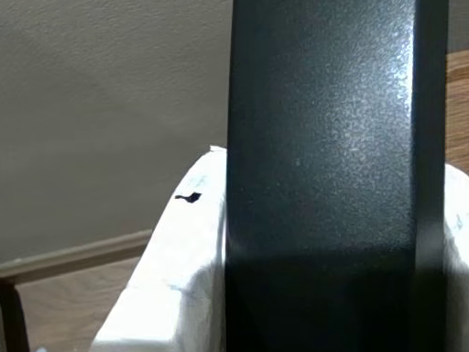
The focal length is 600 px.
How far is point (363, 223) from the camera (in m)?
0.085
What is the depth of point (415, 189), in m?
0.084
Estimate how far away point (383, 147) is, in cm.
8.5
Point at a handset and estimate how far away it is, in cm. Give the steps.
Pixel: (336, 94)
Endpoints: (228, 167), (442, 186)
Apparent size = √((442 − 228)² + (186 − 167)²) = 215 px
Actual size ≈ 3.2 cm
Distance = focal length × actual size ÷ apparent size = 600 × 3.2 ÷ 215 = 8.9 cm
